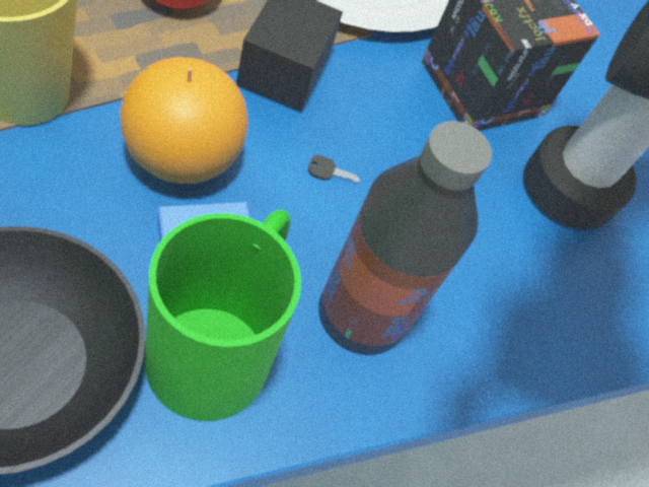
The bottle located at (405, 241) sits 371 mm from the camera.
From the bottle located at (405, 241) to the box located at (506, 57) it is 218 mm.
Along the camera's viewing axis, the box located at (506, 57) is 525 mm out.
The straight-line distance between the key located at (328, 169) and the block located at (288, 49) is 88 mm.
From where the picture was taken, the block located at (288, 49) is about 529 mm away.
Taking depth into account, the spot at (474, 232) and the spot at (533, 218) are 195 mm apart.
